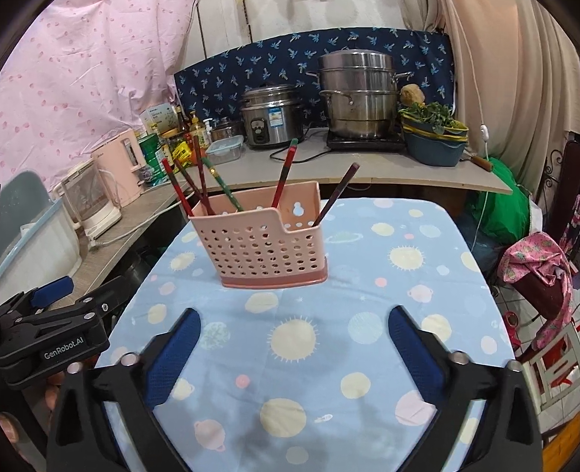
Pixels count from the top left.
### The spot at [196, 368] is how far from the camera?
About 0.268 m.

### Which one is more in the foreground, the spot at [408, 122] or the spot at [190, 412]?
The spot at [190, 412].

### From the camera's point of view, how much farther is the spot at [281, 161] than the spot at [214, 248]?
Around 0.418 m, I think.

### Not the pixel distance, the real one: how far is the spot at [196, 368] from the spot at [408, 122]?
My estimate is 0.816 m.

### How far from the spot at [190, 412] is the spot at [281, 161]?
0.732 m

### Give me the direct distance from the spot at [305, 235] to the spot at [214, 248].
Around 0.141 m, point to point.

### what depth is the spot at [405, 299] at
I'd estimate 0.302 m.

